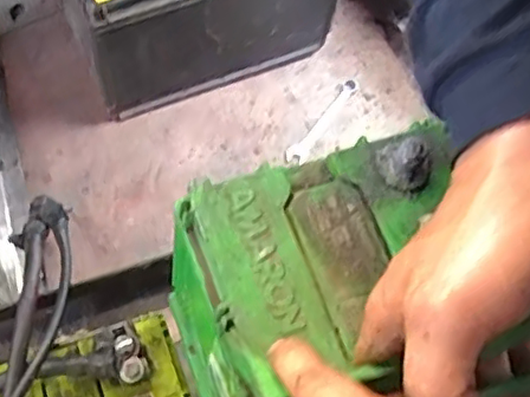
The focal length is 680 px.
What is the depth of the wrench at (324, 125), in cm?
88.7
